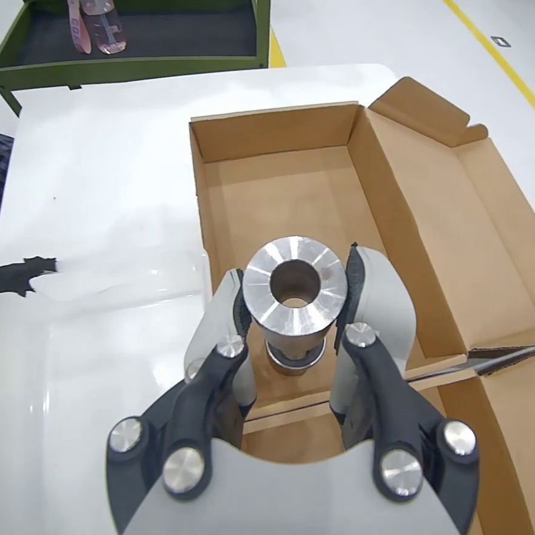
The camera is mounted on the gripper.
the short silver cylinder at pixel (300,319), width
approx. 1.6 in
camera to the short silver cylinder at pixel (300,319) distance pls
approx. 4.2 in
